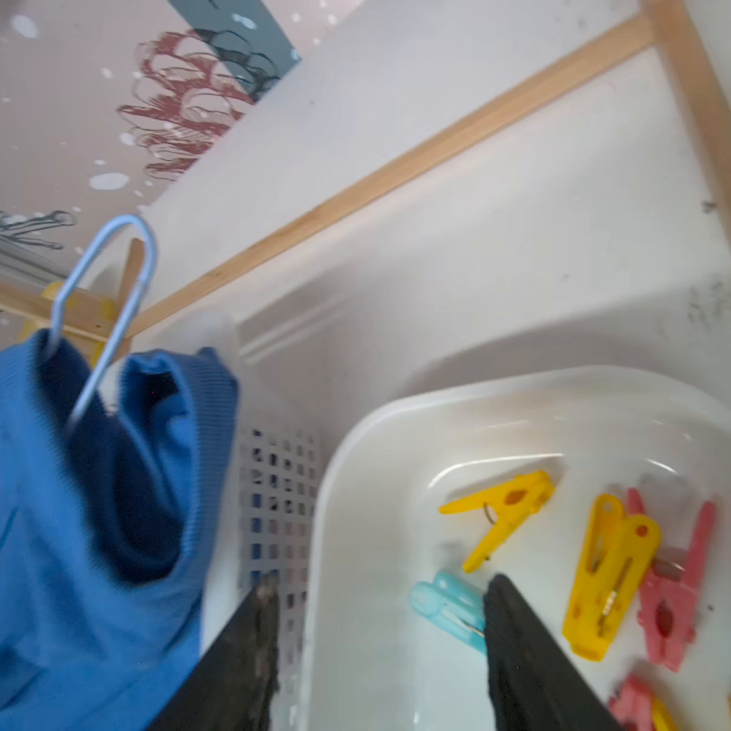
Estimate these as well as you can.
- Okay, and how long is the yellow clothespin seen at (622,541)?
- about 5.4 cm
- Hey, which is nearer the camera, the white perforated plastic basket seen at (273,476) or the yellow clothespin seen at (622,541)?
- the yellow clothespin
